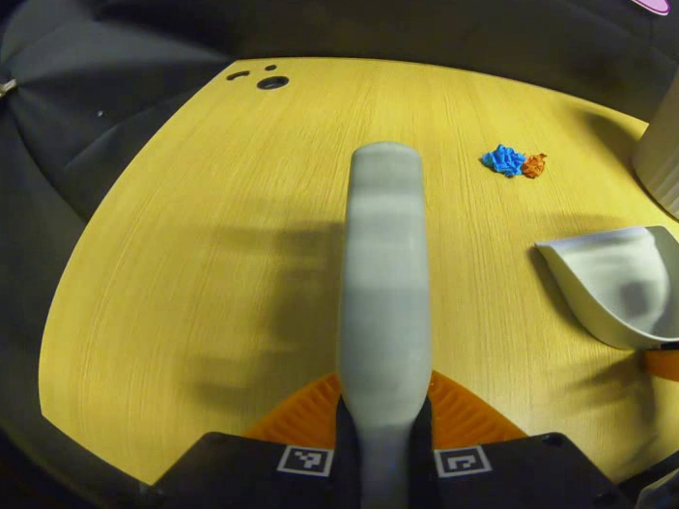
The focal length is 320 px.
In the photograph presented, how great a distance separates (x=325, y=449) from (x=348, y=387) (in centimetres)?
3.5

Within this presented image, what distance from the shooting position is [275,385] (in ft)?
0.676

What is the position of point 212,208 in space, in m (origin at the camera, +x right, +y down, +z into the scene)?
(-0.132, -0.051, 0.295)

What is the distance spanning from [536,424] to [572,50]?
0.611m

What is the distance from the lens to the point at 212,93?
0.428 m

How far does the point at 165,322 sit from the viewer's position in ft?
0.765

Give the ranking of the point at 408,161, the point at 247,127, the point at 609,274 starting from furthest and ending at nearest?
1. the point at 247,127
2. the point at 609,274
3. the point at 408,161

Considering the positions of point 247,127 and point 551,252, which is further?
point 247,127

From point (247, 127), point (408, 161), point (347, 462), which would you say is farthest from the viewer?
point (247, 127)

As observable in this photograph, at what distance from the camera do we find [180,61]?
427 millimetres

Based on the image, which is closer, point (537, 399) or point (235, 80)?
point (537, 399)

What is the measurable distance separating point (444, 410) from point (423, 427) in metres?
0.015

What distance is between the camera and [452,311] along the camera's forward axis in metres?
0.230

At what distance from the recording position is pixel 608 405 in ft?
0.533

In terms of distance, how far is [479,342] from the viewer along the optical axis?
0.214m

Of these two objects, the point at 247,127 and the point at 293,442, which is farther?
the point at 247,127

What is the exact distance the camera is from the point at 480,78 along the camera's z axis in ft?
1.409

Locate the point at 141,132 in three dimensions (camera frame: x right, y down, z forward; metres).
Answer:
(-0.407, -0.259, 0.481)

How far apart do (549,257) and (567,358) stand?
0.107 m

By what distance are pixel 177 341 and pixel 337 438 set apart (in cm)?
19.2

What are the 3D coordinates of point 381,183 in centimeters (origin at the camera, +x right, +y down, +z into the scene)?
(1.9, -3.7, 13.8)

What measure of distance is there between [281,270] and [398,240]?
15.0 cm

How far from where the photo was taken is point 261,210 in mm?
290
